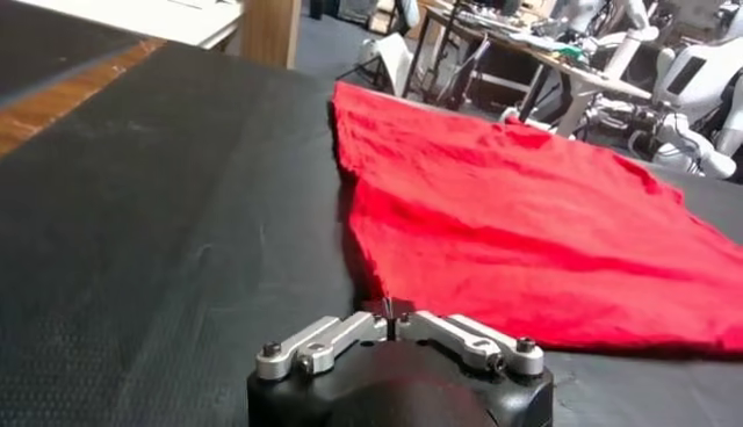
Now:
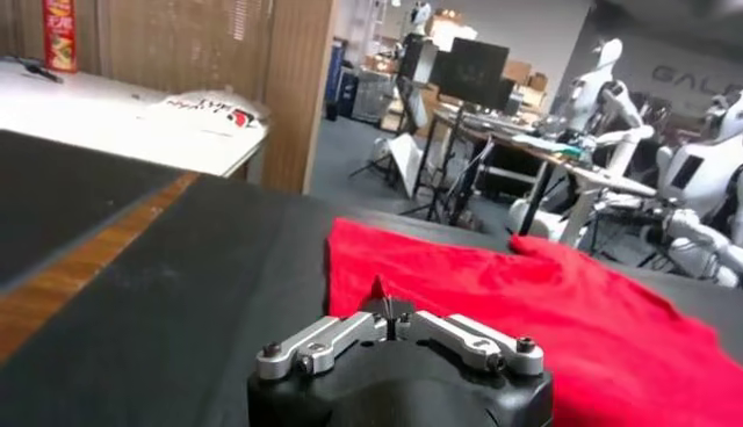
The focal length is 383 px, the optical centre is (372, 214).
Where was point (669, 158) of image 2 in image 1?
[670, 60]
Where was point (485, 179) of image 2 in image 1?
[477, 86]
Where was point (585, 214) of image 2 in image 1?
[576, 119]
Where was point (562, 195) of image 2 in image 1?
[554, 104]
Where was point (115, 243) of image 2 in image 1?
[72, 96]
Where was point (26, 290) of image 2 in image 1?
out of view
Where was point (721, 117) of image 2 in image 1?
[733, 14]
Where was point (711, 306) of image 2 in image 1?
[692, 192]
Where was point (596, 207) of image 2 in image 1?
[588, 113]
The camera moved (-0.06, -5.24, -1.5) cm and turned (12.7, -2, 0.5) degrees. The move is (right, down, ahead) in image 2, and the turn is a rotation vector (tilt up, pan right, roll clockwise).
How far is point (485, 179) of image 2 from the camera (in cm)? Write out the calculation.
In image 1: (477, 86)
Lens distortion: small
Corrected for the turn = (477, 86) rotated by (-12.7, 2, -0.5) degrees = (485, 174)
Shift in y = 174 − 179 = -5 px, too small to triangulate
Estimated depth ≈ 403.2 cm
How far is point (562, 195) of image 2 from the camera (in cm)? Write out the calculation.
In image 1: (554, 104)
Lens distortion: small
Corrected for the turn = (554, 104) rotated by (-12.7, 2, -0.5) degrees = (563, 189)
Shift in y = 189 − 195 = -6 px, too small to triangulate
Estimated depth ≈ 304.6 cm
